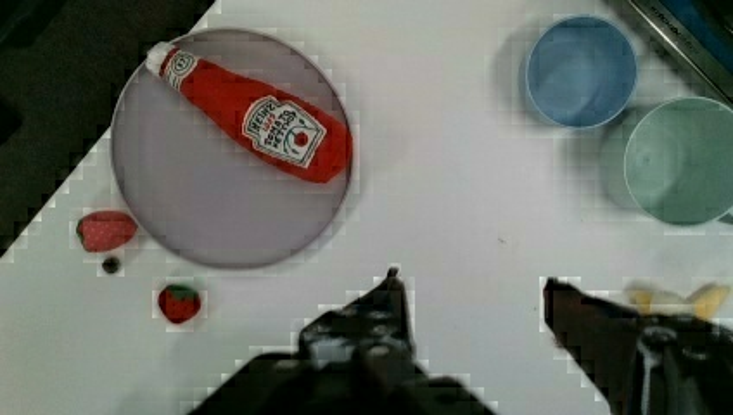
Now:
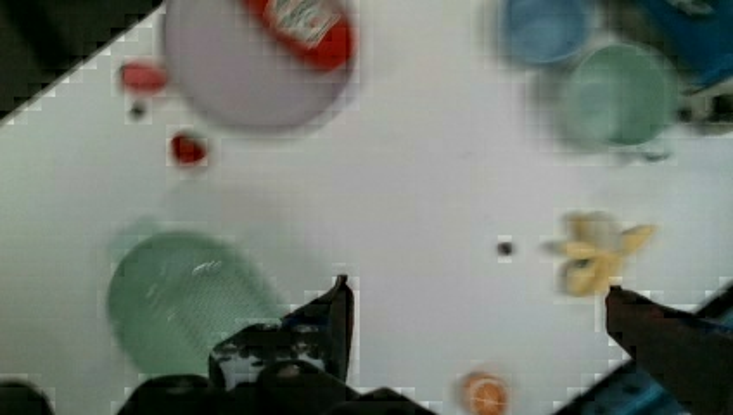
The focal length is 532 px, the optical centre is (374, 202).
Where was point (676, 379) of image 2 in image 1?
on the gripper
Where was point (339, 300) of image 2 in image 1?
on the gripper
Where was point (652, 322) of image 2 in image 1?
on the gripper
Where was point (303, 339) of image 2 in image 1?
on the gripper
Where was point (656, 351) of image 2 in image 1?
on the gripper
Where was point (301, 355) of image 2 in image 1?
on the gripper
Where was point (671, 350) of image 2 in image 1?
on the gripper
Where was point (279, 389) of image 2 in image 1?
on the gripper
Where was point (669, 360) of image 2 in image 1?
on the gripper
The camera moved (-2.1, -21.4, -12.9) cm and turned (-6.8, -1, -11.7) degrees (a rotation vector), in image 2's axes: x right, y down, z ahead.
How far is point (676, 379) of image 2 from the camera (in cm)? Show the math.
Match in image 1: it moves with the camera, so can't triangulate
Depth ≈ 13.3 cm
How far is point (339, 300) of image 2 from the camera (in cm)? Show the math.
Match in image 1: it moves with the camera, so can't triangulate
Depth ≈ 14.0 cm
